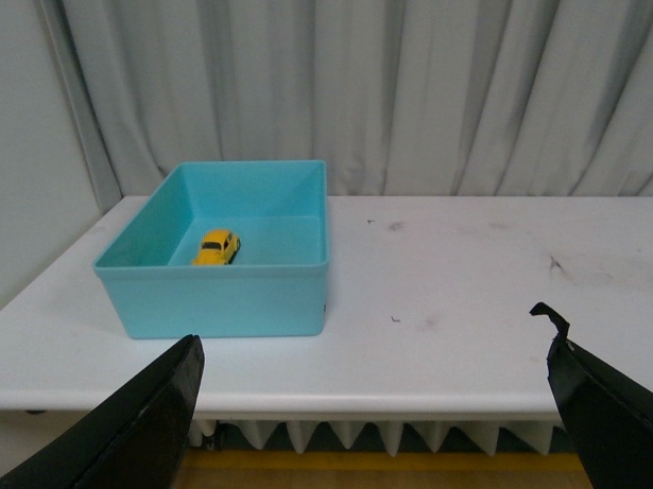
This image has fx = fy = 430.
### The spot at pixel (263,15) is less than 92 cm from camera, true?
yes

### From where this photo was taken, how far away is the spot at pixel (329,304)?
52.9 cm

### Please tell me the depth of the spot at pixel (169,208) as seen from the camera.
62.5 cm

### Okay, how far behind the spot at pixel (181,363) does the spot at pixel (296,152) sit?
61.8 cm

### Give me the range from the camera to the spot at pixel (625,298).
53.6 cm

